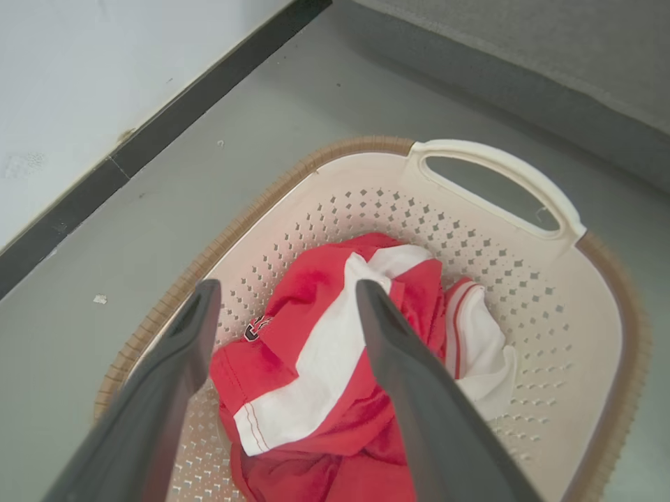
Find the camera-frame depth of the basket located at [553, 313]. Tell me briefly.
Approximately 232mm.

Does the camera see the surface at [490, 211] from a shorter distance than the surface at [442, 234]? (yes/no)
Yes

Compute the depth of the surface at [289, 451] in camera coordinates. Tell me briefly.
About 249mm.

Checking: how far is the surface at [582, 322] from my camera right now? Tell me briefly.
Approximately 212mm.

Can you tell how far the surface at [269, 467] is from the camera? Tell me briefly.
Roughly 260mm from the viewpoint.

